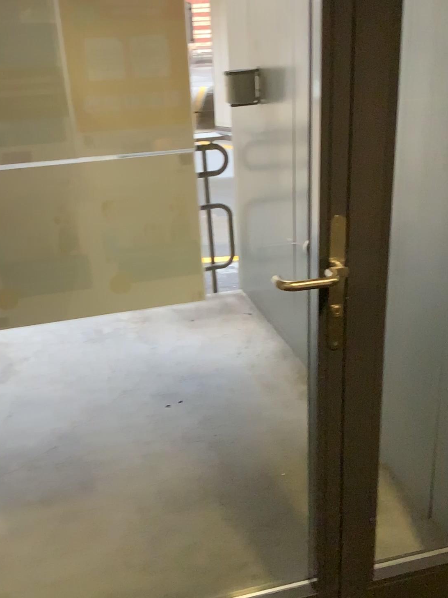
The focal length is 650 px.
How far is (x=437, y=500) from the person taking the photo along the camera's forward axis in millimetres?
1975

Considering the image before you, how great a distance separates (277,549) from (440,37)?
1538 millimetres

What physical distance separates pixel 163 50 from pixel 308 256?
0.80 m

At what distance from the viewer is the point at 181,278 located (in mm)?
1298

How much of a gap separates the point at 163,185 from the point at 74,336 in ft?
7.82

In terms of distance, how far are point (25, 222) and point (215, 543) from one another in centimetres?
131

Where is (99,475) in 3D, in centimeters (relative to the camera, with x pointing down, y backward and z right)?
(65, -242, -46)

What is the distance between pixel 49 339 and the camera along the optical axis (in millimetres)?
3428

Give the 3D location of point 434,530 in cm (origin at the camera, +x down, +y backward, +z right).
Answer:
(71, -199, 65)

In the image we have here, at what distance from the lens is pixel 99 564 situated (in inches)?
79.3

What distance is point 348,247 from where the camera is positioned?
1.29 meters

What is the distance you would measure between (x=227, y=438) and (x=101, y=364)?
88 cm

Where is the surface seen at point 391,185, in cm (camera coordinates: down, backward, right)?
(-33, -192, 49)

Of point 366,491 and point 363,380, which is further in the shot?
point 366,491

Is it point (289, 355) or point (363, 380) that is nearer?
point (363, 380)

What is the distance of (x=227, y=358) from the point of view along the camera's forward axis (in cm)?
321

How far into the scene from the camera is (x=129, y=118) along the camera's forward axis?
1168mm

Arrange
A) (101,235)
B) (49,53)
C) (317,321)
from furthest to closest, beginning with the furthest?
(317,321) → (101,235) → (49,53)

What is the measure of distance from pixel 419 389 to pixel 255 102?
1.58m

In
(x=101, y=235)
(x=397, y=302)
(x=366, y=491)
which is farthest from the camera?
(x=397, y=302)

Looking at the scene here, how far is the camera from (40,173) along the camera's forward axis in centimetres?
117

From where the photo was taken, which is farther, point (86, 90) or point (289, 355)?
point (289, 355)

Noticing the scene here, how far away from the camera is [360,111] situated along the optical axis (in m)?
1.19
